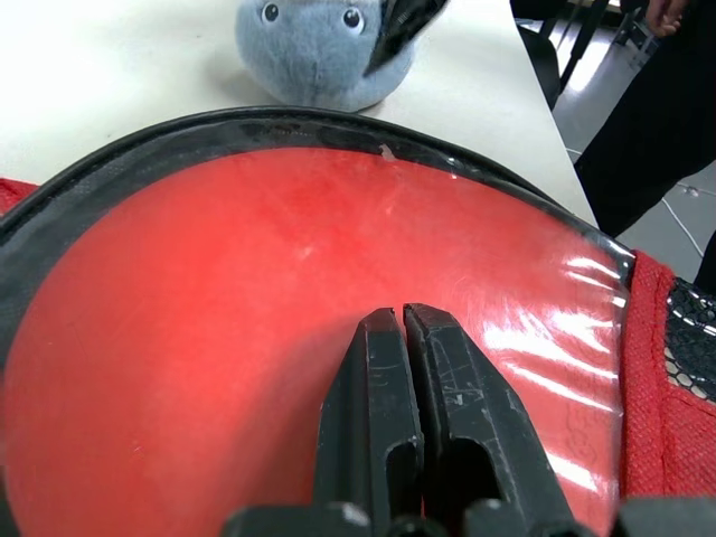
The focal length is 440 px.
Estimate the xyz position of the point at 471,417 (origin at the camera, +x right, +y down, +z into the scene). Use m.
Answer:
(0.016, 0.021, 0.062)

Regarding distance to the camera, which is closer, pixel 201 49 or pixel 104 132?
pixel 104 132

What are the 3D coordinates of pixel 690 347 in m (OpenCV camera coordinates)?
(0.093, 0.021, 0.124)

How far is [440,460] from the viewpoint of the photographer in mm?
61

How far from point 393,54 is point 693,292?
0.14m

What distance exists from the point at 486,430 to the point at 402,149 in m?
0.12

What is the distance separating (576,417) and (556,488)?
0.185ft

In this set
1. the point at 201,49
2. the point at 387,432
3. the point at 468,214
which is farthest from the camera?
the point at 201,49

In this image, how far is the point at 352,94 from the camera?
0.605 ft

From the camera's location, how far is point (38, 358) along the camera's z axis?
0.294ft

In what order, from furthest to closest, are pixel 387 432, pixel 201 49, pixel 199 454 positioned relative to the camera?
pixel 201 49 > pixel 199 454 > pixel 387 432

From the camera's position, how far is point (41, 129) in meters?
0.16

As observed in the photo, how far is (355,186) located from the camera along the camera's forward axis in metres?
0.14

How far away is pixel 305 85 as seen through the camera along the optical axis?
177mm

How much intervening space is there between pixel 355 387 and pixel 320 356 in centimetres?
3.5

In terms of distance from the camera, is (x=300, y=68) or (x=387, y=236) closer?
(x=387, y=236)

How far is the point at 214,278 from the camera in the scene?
0.11 m

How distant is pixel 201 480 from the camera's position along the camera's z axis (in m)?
0.08

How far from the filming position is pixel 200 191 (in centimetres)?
12.8

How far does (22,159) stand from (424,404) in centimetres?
15.9

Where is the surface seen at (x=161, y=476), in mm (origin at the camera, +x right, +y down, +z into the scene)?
(-37, 38, 82)

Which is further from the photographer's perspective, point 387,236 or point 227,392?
point 387,236

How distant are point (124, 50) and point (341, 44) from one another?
0.366 feet
